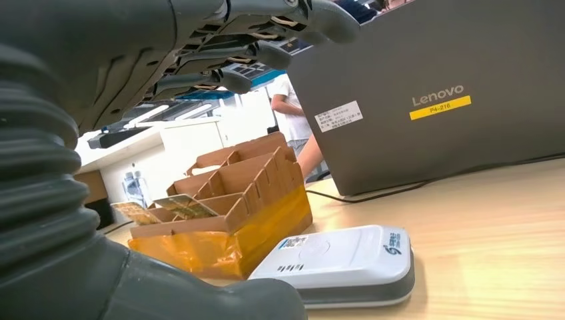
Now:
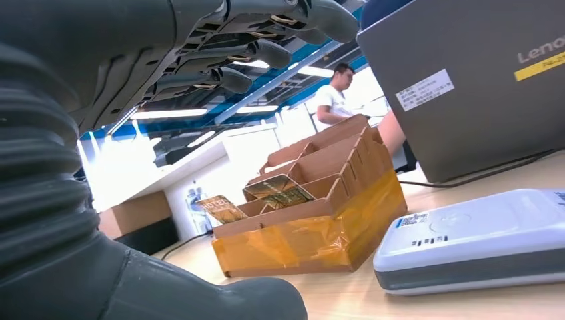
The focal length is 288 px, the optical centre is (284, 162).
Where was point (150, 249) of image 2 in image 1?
hidden
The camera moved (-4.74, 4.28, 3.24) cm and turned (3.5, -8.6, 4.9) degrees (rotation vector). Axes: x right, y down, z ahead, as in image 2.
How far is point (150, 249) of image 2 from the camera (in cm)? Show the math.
Same point in image 1: hidden, so can't triangulate
Depth by eye ≈ 111.7 cm
